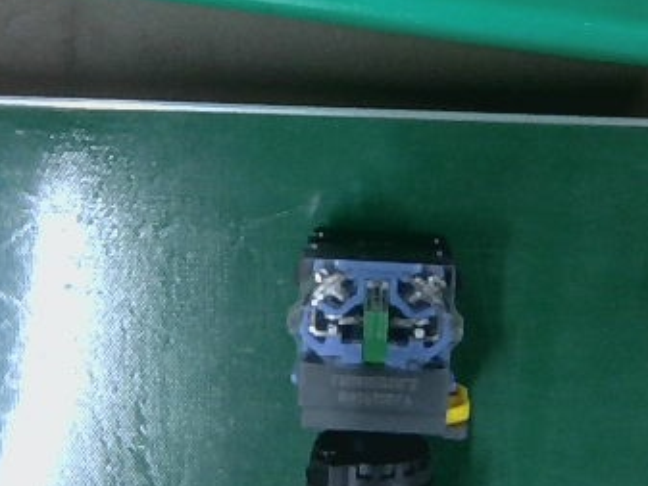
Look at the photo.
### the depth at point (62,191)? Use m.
Around 0.214 meters

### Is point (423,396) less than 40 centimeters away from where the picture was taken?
Yes

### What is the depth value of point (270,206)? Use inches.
Around 8.3 inches

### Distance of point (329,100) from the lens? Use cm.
Around 27.2 centimeters

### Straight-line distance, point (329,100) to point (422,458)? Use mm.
Around 117 millimeters

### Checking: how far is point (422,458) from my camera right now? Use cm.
Around 20.4 centimeters

